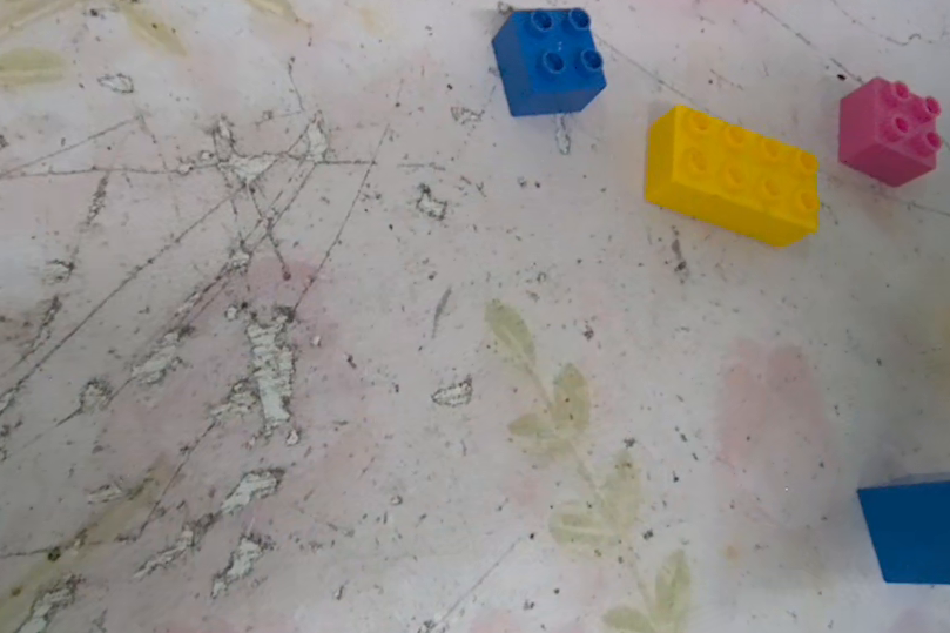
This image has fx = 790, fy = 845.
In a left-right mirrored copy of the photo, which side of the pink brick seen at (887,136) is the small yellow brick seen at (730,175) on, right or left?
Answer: right
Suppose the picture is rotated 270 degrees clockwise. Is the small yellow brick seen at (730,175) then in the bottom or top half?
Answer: top
